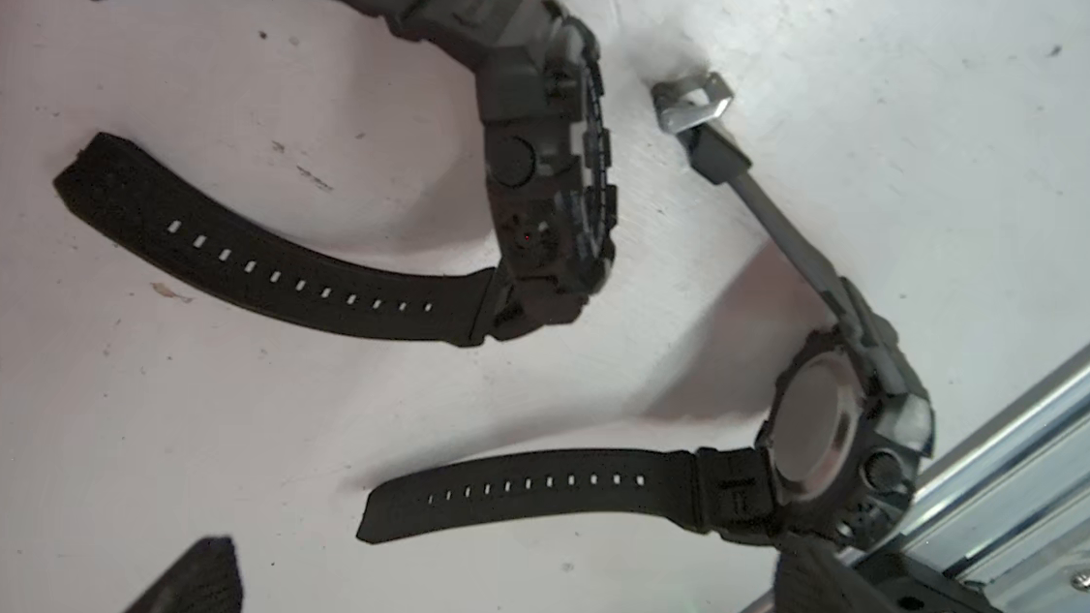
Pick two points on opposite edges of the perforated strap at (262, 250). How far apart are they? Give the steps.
True span ≈ 10.1 cm
Edges: (56, 178), (488, 330)
Span in the image = sqrt((488 - 56)^2 + (330 - 178)^2) = 458 px
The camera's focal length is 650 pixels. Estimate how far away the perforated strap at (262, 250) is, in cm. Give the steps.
Depth = focal length * true span / span in the image = 650 * 10.1 / 458 = 14.3 cm
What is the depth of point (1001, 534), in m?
0.22
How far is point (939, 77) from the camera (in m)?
0.15
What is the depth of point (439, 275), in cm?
16.4
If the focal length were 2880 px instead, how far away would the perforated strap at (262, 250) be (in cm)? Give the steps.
Depth = focal length * true span / span in the image = 2880 * 10.1 / 458 = 63.5 cm
